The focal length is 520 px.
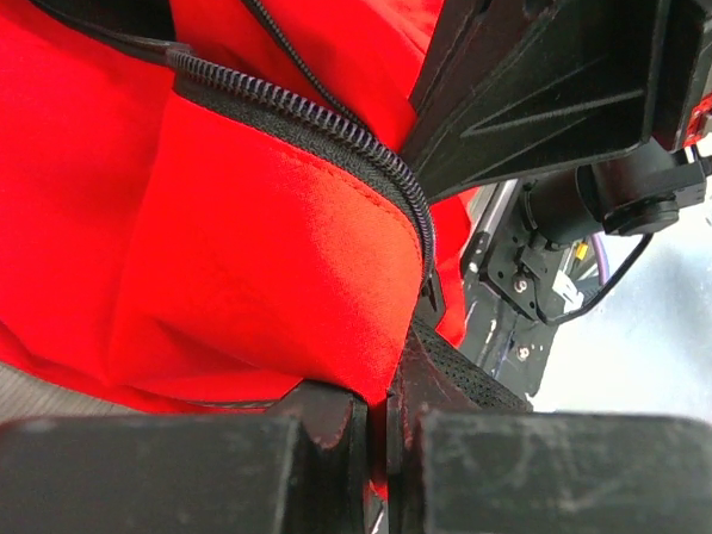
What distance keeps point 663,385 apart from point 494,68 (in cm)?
49.5

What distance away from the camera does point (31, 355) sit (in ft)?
0.777

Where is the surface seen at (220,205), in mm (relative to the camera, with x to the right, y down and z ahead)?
(-25, -12, 99)

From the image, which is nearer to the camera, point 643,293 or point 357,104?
point 357,104

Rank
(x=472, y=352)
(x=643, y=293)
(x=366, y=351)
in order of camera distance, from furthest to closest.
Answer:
(x=643, y=293), (x=472, y=352), (x=366, y=351)

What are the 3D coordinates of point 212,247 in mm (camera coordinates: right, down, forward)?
(-28, -4, 103)

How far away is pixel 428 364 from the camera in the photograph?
0.107 metres

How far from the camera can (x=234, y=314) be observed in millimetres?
106

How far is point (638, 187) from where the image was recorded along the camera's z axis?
13.41 inches

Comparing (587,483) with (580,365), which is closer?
(587,483)

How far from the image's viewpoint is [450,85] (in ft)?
0.434

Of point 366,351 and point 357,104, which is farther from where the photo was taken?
point 357,104

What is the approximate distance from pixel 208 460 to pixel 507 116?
129mm

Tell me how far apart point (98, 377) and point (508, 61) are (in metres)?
0.213

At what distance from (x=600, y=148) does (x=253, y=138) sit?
0.350 feet

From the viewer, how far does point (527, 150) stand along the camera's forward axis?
15.6cm

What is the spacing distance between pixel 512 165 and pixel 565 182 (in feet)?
0.929

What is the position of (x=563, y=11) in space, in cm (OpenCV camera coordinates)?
(4.8, -6.0, 11.7)

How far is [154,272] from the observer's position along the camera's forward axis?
117mm

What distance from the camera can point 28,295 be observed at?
8.58 inches

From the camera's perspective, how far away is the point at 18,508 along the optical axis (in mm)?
32

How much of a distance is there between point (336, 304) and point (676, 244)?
62.5 centimetres

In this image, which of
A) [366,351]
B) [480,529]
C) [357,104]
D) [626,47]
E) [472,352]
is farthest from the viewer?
[472,352]
